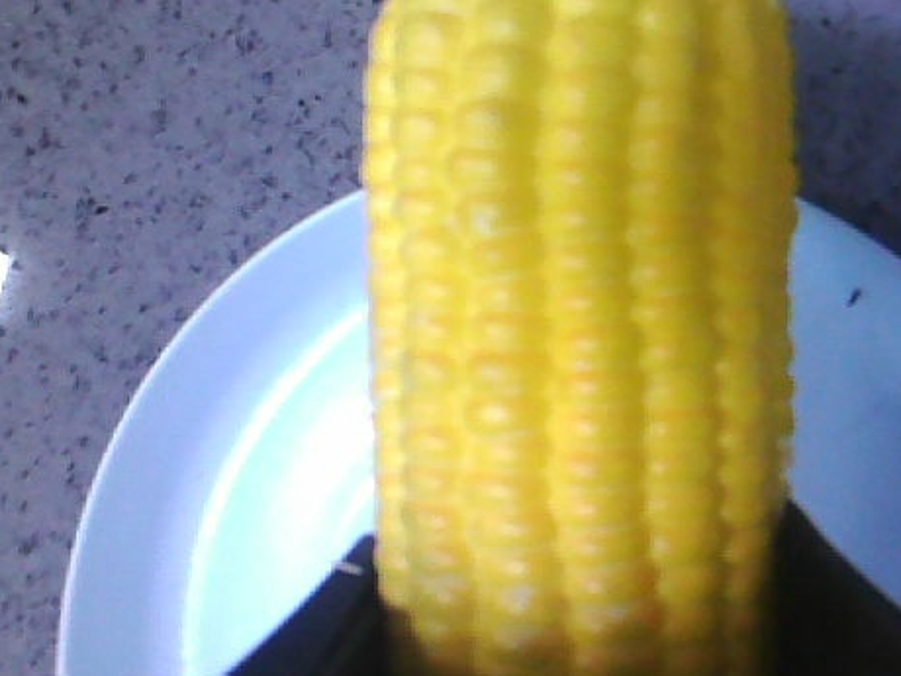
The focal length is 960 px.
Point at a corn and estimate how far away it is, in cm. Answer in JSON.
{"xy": [578, 163], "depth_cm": 9.1}
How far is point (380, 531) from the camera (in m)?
0.101
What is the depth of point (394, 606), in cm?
9.4
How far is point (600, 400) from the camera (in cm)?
9.1
